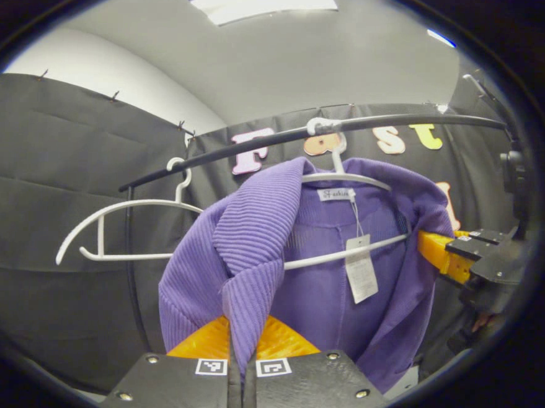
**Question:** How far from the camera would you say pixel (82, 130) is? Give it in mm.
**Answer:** 583mm

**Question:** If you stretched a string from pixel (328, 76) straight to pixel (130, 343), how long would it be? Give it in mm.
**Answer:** 3352mm

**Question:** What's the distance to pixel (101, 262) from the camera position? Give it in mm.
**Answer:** 605mm

